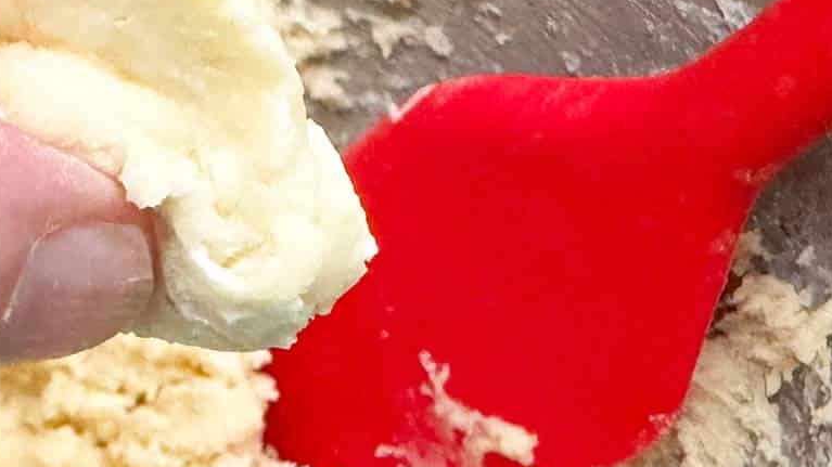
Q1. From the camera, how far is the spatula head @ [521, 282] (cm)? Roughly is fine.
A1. That's 26 cm.

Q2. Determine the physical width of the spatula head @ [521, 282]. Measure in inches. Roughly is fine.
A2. 2 in, roughly.

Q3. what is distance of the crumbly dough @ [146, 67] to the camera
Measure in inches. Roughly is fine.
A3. 7 in, roughly.

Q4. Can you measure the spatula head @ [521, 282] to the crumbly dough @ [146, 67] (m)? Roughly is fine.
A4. Around 0.09 m.

